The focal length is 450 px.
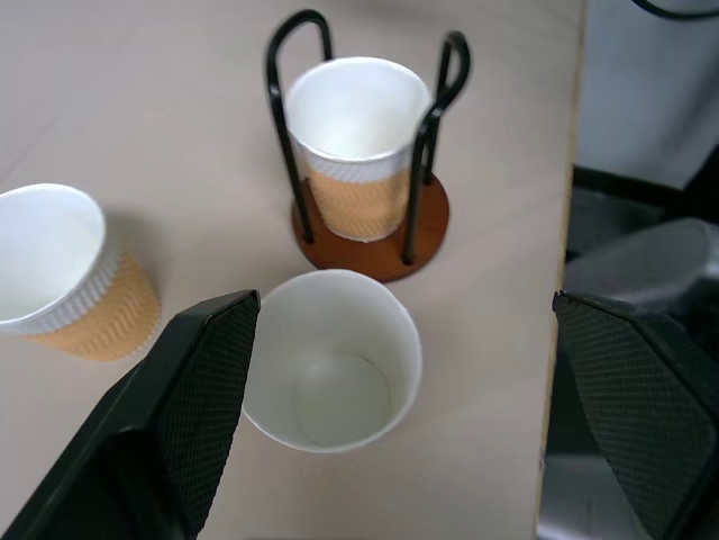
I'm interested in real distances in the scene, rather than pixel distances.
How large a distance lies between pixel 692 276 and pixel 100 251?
1.291 feet

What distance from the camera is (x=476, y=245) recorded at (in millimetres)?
291

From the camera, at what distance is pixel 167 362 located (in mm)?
67

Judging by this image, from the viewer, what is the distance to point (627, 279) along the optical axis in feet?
1.231

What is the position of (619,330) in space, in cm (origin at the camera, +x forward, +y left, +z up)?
(7.9, -4.7, -1.1)

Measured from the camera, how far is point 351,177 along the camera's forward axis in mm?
220

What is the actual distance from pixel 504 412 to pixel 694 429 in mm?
196

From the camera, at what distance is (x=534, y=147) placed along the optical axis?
1.067 ft

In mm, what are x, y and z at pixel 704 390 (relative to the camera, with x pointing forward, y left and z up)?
(62, -49, -17)

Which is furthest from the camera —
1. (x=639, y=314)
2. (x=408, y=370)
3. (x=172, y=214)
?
(x=172, y=214)

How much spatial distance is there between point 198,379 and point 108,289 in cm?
16.5

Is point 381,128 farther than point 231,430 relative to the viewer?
Yes

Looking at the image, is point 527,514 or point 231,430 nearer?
point 231,430

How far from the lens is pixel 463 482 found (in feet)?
0.762

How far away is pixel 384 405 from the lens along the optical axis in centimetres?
24.9

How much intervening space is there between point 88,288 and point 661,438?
0.210 meters

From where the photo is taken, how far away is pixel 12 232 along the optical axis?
0.716 ft

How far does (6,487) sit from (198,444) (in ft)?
0.841

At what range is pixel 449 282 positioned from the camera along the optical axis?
0.281 m

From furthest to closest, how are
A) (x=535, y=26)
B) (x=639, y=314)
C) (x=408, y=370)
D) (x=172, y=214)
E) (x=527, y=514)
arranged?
(x=535, y=26)
(x=172, y=214)
(x=527, y=514)
(x=408, y=370)
(x=639, y=314)

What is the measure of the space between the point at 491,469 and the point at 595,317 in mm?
178

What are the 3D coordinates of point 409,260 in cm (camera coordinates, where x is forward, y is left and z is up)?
(27.2, -3.0, 0.7)

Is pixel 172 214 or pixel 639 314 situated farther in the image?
pixel 172 214
